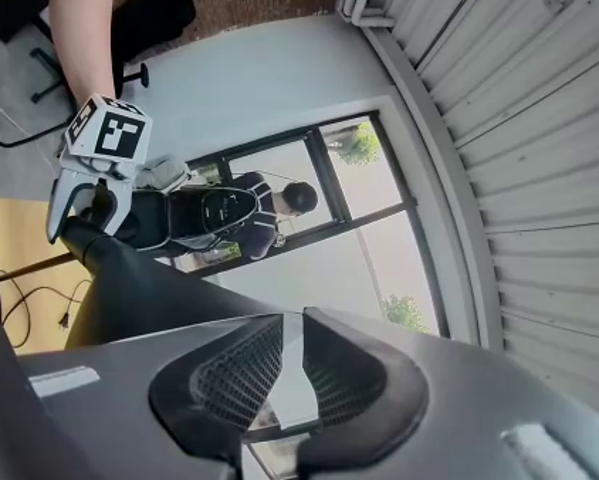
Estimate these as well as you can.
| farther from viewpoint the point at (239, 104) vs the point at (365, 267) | the point at (365, 267) |
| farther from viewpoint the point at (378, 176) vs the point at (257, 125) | the point at (378, 176) |
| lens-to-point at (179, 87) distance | 141 cm |
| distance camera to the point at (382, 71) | 153 cm |
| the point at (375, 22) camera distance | 126 cm |
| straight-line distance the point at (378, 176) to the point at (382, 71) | 100 cm |
